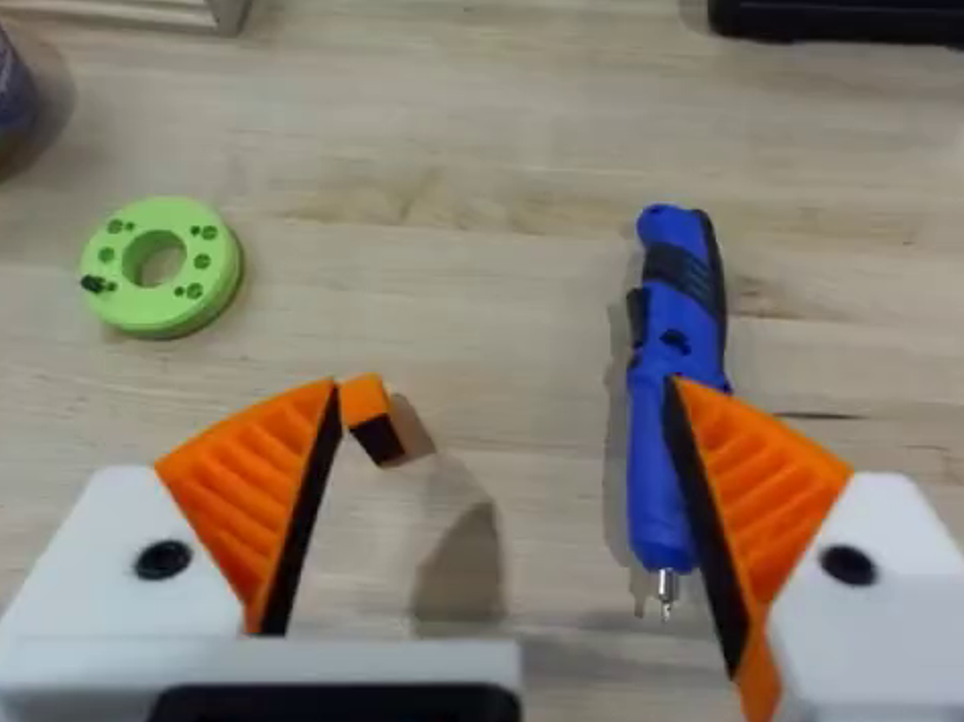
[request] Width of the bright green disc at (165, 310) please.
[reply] About 88 millimeters
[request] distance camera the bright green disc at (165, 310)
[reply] About 423 millimeters
